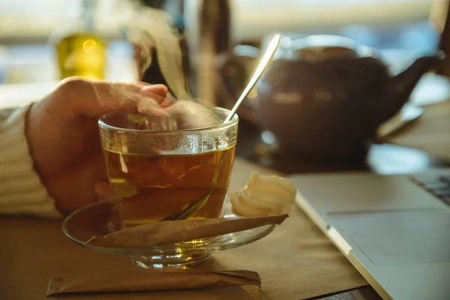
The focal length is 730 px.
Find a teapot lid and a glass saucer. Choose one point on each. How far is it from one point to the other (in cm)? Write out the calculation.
Teapot lid: pixel (328, 48), depth ≈ 73.5 cm
Glass saucer: pixel (154, 254), depth ≈ 44.9 cm
Offset in the image plane ≈ 22.3 cm
Depth offset = 73.5 - 44.9 = 28.6 cm
Straight-line distance = √(offset in the image plane² + depth offset²) = √(22.3² + 28.6²) = 36.3 cm
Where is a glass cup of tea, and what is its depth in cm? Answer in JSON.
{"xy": [167, 167], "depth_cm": 48.3}
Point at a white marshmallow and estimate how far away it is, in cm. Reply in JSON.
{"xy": [264, 196], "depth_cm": 50.1}
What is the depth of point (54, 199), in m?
0.57
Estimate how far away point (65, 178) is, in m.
0.59
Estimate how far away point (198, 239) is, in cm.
46.1
